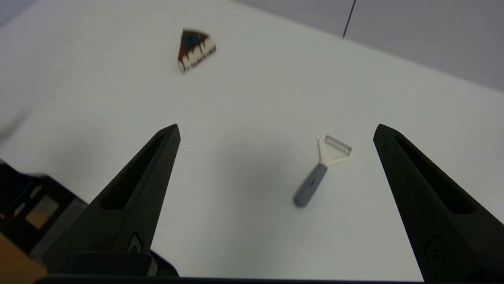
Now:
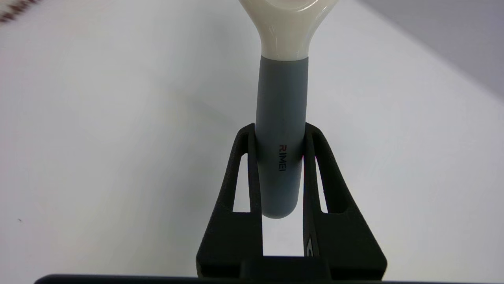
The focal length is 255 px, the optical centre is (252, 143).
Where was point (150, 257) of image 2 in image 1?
[252, 176]
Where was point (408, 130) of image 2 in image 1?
[396, 107]
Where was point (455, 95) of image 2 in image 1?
[425, 86]
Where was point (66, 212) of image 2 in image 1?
[209, 156]
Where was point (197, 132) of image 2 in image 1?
[271, 117]
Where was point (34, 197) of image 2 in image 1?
[195, 150]
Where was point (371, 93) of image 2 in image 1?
[368, 90]
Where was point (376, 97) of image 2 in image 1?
[371, 92]
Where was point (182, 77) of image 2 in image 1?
[260, 94]
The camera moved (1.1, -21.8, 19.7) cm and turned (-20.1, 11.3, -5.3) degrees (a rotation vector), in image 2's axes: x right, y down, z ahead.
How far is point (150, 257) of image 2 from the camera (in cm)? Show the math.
Match in image 1: (252, 176)
Lens distortion: small
With the camera's turn undone = (252, 176) rotated by (20.1, -11.3, 5.3) degrees = (201, 82)
Disparity in y = 82 − 257 = -175 px
Pixels from centre = 82 − 143 = -61 px
Depth = (focal length × move down − pixels from centre × move ahead) ÷ disparity = (255 × (-21.8) − (-61) × 19.7) ÷ (-175) = (-5559 − (-1201.7)) ÷ (-175) = -4357.3 ÷ (-175) = 24.9 cm
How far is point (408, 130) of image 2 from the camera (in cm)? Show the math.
Match in image 1: (396, 107)
Lens distortion: small
With the camera's turn undone = (396, 107) rotated by (20.1, -11.3, 5.3) degrees = (353, 27)
Disparity in y = 27 − 130 = -103 px
Pixels from centre = 27 − 143 = -116 px
Depth = (focal length × move down − pixels from centre × move ahead) ÷ disparity = (255 × (-21.8) − (-116) × 19.7) ÷ (-103) = (-5559 − (-2285.2)) ÷ (-103) = -3273.8 ÷ (-103) = 31.8 cm
